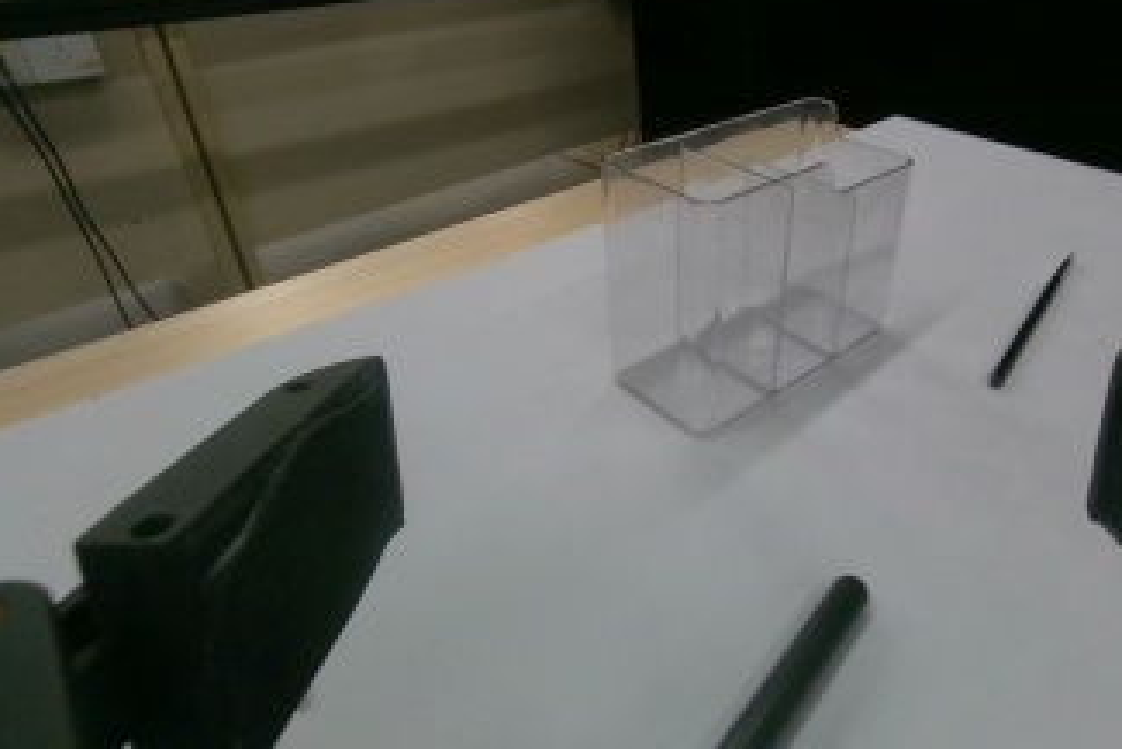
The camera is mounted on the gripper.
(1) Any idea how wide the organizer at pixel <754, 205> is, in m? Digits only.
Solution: 0.130
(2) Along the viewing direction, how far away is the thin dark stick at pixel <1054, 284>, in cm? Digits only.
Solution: 39.5
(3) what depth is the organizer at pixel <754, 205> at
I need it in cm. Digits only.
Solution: 25.7
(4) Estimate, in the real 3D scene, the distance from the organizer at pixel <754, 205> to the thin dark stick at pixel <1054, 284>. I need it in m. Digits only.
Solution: 0.224
